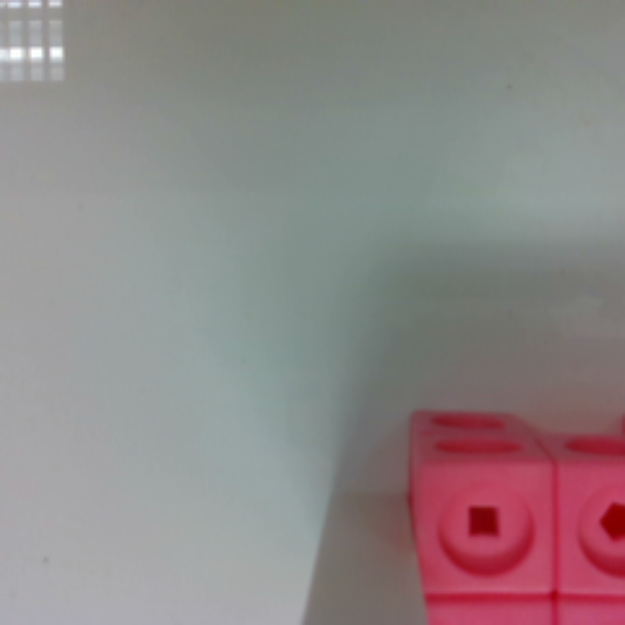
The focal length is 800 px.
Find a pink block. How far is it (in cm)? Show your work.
Location: (623, 488)
Endpoints: (618, 438), (618, 595)
Apparent size = 595 - 438 = 157 px
Physical size ≈ 2.3 cm
Distance = focal length · physical size / apparent size = 800 · 2.3 / 157 = 11.7 cm
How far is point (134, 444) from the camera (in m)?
0.147
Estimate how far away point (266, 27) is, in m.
0.143
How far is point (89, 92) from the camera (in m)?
0.144
